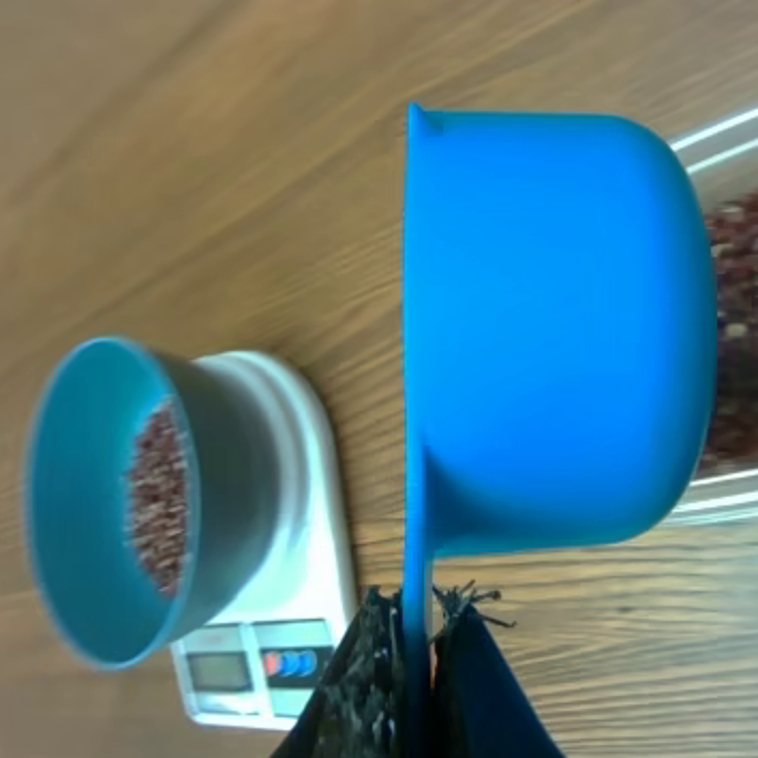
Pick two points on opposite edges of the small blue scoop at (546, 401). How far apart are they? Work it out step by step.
Real span ≈ 4.3 cm
Opposite edges: (407, 401), (711, 401)
Span in the image = 711 − 407 = 304 px
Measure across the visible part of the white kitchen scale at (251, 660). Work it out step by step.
Real span ≈ 21.4 cm
Opposite edges: (255, 727), (287, 366)
Span in the image = √((287 − 255)² + (727 − 366)²) = 362 px
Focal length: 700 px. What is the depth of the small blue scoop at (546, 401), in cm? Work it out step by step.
Depth = focal length × real span ÷ span in the image = 700 × 4.3 ÷ 304 = 9.9 cm
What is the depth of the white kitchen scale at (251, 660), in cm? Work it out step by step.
Depth = focal length × real span ÷ span in the image = 700 × 21.4 ÷ 362 = 41.4 cm
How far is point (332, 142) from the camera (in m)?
0.417
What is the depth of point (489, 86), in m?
0.353
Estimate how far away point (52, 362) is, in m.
0.604
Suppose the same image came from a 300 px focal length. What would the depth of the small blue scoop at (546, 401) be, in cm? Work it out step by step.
Depth = focal length × real span ÷ span in the image = 300 × 4.3 ÷ 304 = 4.2 cm
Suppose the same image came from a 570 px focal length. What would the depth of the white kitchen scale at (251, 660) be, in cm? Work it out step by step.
Depth = focal length × real span ÷ span in the image = 570 × 21.4 ÷ 362 = 33.7 cm
